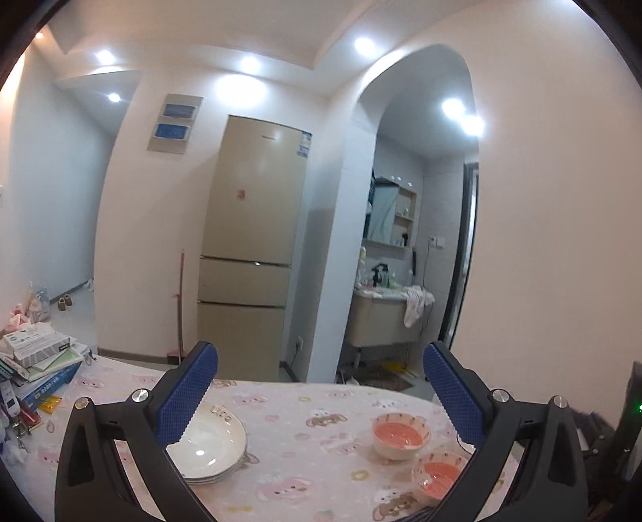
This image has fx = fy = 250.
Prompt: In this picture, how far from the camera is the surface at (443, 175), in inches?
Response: about 86 inches

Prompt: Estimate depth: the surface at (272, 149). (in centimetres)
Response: about 126 centimetres

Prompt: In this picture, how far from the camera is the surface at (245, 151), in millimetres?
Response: about 1199 millimetres

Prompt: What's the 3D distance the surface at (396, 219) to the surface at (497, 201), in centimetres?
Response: about 175 centimetres

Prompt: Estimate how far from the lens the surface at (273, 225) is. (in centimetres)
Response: about 134 centimetres

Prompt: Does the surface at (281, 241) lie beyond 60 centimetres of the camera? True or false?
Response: true

